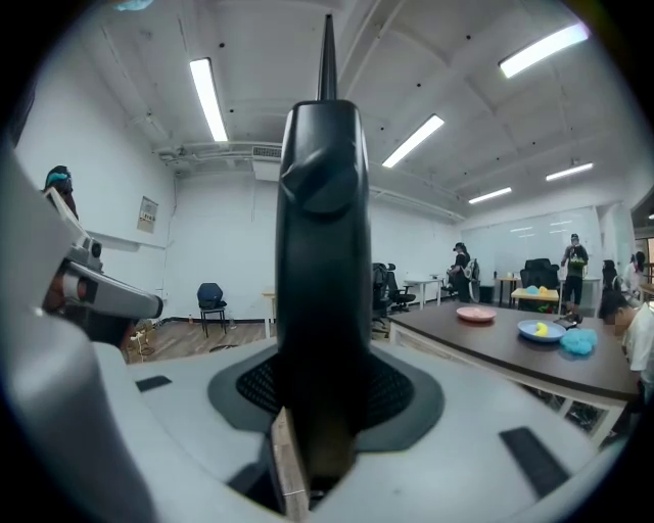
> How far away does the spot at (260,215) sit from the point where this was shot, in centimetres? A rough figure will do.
roughly 288 centimetres
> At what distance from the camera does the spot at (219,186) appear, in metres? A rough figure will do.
roughly 2.59 metres
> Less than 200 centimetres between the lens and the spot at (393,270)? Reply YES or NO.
NO
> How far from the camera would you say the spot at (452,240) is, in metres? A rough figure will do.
roughly 4.62 metres
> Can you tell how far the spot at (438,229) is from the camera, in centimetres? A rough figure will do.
roughly 440 centimetres
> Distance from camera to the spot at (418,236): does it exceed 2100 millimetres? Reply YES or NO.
YES
